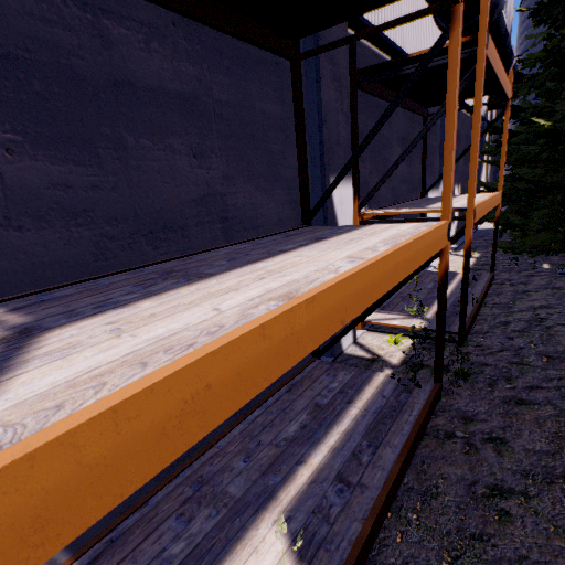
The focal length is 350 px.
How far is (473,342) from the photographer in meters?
5.96

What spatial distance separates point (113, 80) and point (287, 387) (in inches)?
147

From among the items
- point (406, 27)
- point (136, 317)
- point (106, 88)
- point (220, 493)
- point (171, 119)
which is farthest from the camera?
point (406, 27)

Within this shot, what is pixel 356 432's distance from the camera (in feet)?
12.0

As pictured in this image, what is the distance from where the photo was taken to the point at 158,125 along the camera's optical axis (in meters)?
3.12

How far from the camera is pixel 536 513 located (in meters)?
2.78

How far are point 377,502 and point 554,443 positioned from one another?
2.18 meters

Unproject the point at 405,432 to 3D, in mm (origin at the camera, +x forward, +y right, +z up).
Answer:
(3592, 1292, -1579)

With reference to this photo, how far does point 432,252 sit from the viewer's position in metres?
3.41

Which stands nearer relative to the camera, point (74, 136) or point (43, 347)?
point (43, 347)

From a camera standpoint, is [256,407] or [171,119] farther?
[256,407]

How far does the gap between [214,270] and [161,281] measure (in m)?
0.37

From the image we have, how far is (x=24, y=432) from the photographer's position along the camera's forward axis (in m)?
0.78

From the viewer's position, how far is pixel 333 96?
516 cm

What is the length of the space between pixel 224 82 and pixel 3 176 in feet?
7.58

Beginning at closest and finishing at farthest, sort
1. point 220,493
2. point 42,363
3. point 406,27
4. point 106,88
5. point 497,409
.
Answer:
point 42,363, point 106,88, point 220,493, point 497,409, point 406,27

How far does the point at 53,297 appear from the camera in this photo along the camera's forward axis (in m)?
2.14

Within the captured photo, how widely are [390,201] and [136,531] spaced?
24.4ft

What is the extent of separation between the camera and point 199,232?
3.54 metres

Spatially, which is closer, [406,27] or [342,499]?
[342,499]

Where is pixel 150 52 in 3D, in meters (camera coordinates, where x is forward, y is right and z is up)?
(3.04, -1.07, 1.85)

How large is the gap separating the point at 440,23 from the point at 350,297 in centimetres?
833

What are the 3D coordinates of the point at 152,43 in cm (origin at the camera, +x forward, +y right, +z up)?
(305, -106, 193)
